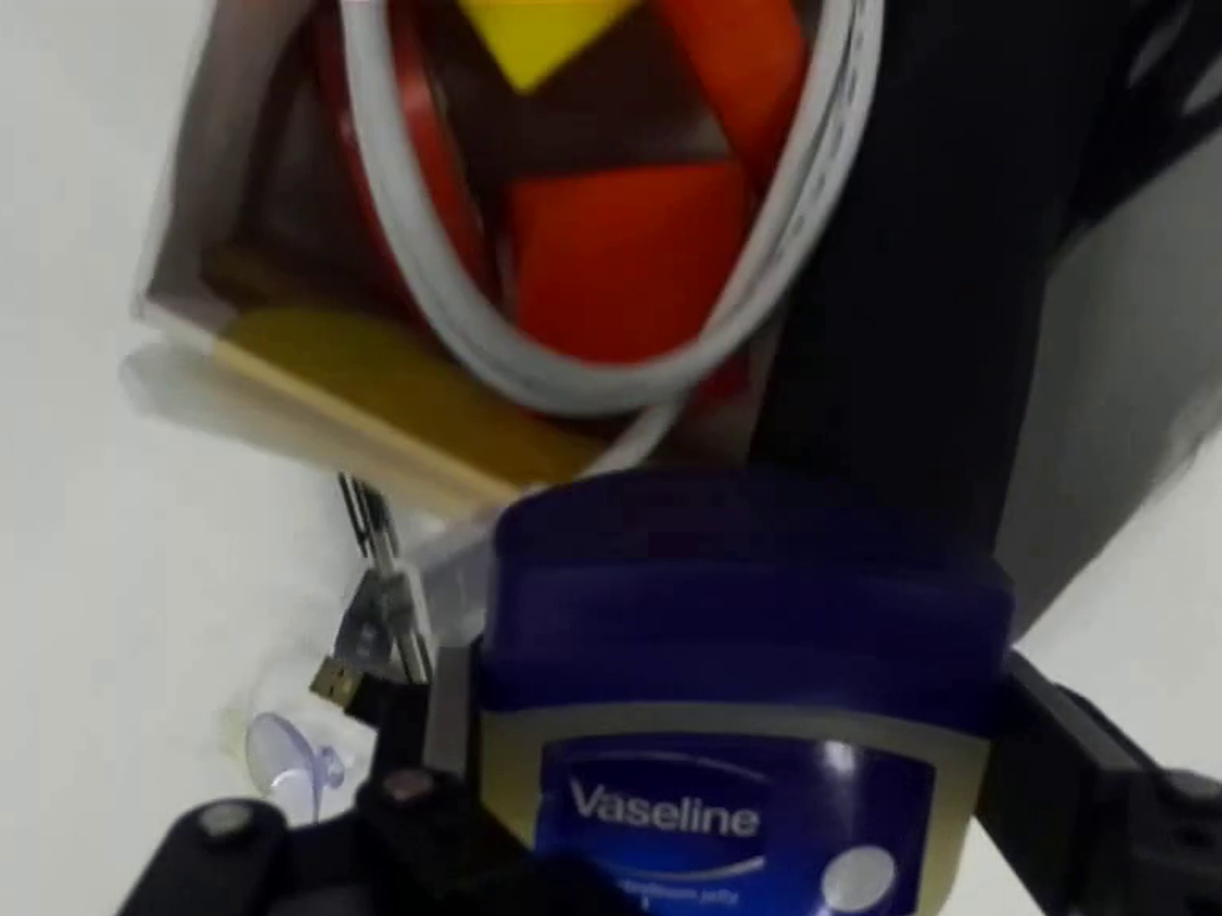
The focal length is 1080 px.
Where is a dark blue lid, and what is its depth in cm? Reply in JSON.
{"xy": [744, 609], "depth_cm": 14.0}
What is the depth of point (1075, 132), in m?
0.216
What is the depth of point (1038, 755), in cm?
13.9
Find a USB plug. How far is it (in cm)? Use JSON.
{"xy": [335, 683], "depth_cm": 32.1}
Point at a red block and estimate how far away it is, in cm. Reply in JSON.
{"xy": [637, 255], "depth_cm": 22.8}
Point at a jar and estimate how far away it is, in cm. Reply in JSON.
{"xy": [752, 699], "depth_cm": 14.1}
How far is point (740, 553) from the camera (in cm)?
14.3
